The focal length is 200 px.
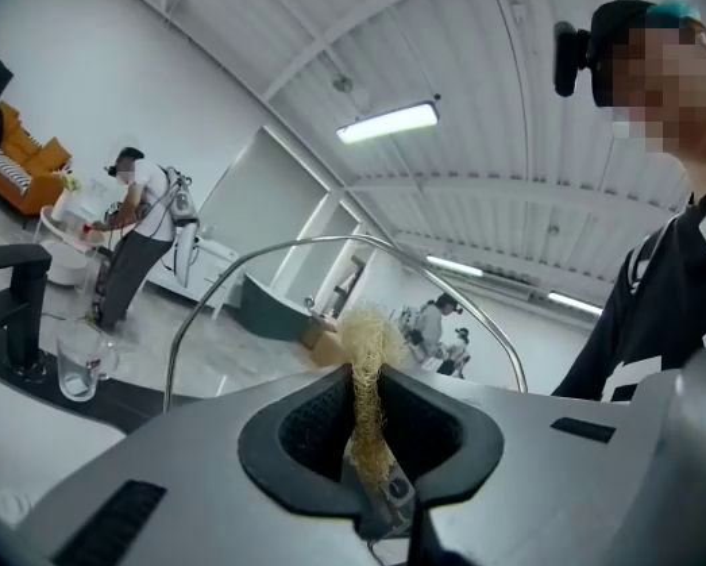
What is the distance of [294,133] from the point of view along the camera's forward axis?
2429 mm

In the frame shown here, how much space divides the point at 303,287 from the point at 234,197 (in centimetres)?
192.9

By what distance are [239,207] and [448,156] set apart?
2.775 metres

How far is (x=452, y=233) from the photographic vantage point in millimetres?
3327

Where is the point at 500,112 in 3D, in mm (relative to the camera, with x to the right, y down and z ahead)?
(1187, -1357, 1096)

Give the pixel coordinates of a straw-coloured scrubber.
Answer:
(362, 345)

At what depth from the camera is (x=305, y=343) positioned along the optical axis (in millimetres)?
3249

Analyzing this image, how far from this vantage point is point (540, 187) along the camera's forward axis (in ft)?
4.681

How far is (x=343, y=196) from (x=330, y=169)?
69.8 centimetres

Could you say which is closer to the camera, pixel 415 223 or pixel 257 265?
pixel 257 265

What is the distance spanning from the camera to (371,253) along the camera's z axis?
191.07 inches

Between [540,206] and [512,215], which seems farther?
[512,215]

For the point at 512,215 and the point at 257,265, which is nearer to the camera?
the point at 512,215

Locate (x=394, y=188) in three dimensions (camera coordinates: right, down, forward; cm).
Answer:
(59.0, -133.8, 267.9)

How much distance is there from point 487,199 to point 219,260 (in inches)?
129.19

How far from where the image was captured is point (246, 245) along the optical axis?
2.837 meters

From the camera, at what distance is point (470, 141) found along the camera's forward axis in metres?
1.529

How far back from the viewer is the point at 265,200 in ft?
9.175
